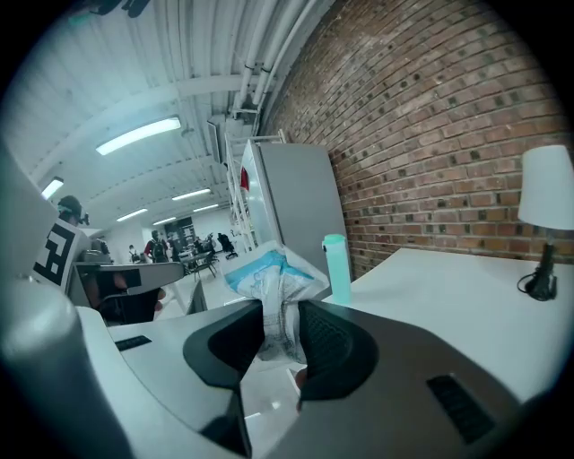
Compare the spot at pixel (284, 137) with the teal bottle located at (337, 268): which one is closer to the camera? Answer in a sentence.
Looking at the spot at pixel (284, 137) and the teal bottle located at (337, 268), the camera sits closer to the teal bottle located at (337, 268).
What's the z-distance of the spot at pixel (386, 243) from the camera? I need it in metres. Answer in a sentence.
Seen from the camera, the spot at pixel (386, 243) lies at a depth of 0.716 metres.
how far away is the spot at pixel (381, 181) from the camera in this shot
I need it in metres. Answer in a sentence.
From the viewpoint of this photo, the spot at pixel (381, 181) is 0.647 metres away.
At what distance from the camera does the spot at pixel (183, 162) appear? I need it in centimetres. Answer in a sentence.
In this image, the depth of the spot at pixel (183, 162) is roughly 236.4 centimetres.
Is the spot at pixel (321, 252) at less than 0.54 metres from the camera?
No
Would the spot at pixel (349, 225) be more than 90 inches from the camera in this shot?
No
